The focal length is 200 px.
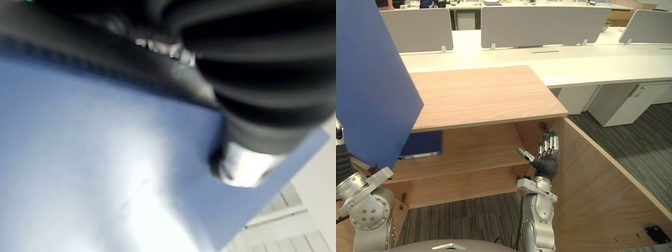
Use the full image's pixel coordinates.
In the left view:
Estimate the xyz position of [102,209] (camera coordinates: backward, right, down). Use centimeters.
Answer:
(-7.5, -2.6, 3.3)

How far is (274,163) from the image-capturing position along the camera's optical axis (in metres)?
0.082

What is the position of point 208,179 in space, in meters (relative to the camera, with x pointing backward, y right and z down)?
(-0.098, 0.020, 0.026)

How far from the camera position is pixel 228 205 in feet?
0.423

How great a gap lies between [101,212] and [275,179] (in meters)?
0.124

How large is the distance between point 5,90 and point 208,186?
0.091 metres

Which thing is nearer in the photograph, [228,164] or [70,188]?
[70,188]

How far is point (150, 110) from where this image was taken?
6.3 centimetres

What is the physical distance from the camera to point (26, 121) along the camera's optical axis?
50 millimetres

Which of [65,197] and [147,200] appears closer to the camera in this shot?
[65,197]

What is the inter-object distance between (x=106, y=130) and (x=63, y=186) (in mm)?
24

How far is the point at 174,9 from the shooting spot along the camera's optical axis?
0.055m

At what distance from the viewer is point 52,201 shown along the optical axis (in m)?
0.063

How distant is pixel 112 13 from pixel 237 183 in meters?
0.084

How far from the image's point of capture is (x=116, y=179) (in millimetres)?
71

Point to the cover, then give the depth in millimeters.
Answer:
(78,178), 63 millimeters

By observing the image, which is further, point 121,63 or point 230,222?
point 230,222

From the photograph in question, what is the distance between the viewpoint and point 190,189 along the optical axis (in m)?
0.096
